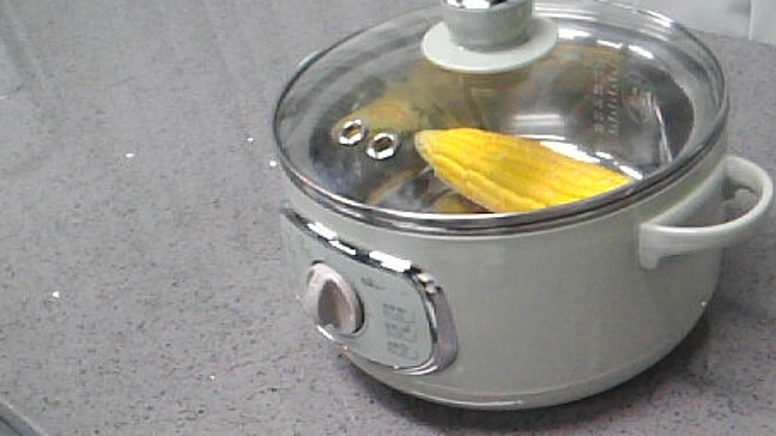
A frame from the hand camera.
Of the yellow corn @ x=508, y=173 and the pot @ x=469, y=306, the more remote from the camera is the yellow corn.
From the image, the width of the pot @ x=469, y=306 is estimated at 0.241 m.
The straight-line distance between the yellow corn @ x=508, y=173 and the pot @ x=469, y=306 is 0.123 m.
